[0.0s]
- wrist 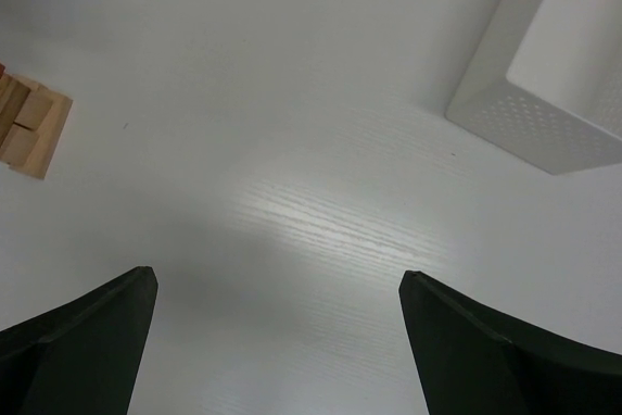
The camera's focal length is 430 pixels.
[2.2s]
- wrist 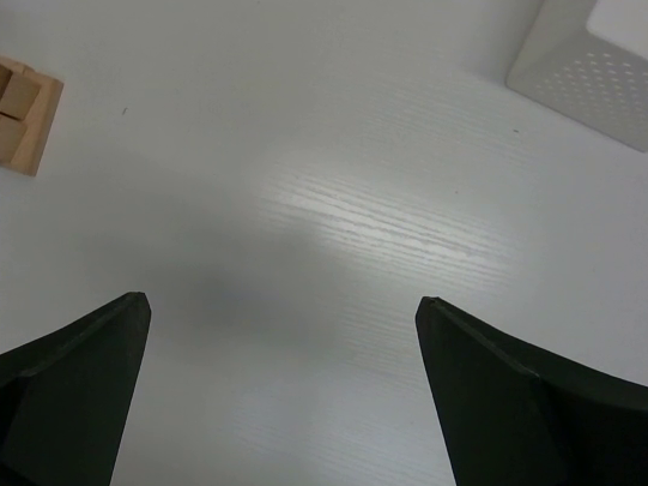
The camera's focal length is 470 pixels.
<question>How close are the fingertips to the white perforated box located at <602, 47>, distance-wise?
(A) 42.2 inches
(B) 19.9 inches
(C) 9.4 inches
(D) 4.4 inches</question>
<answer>(C) 9.4 inches</answer>
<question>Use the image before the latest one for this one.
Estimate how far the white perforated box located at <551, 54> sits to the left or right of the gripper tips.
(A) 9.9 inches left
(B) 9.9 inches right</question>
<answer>(B) 9.9 inches right</answer>
